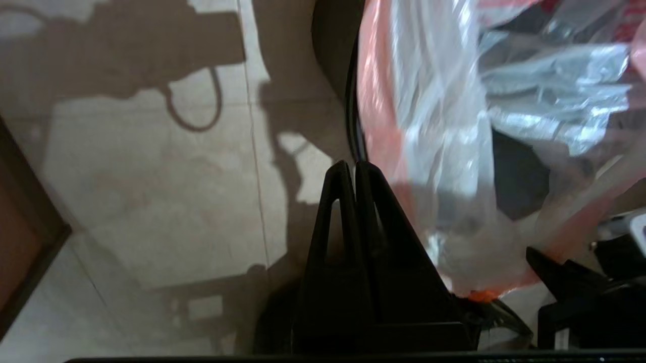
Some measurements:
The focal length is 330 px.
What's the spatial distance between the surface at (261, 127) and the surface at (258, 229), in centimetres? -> 18.7 cm
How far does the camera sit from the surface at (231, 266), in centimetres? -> 60.6 cm
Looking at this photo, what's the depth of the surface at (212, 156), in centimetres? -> 48.7 cm
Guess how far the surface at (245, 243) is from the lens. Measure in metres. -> 0.584 m
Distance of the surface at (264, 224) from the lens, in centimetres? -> 57.1 cm
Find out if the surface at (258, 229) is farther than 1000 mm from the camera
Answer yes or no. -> no
